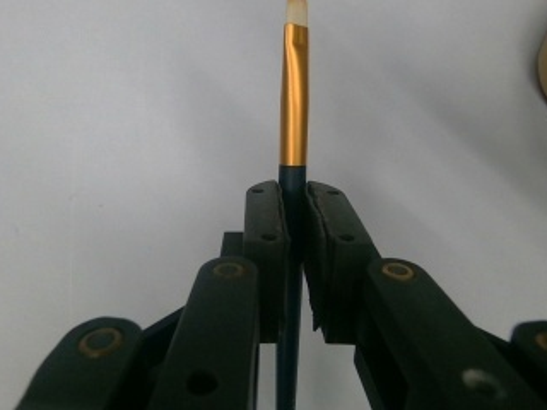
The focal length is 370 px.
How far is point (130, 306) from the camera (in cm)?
15.1
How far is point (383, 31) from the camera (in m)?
0.15
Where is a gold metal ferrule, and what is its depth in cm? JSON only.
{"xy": [294, 86], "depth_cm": 8.2}
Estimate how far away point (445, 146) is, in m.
0.14
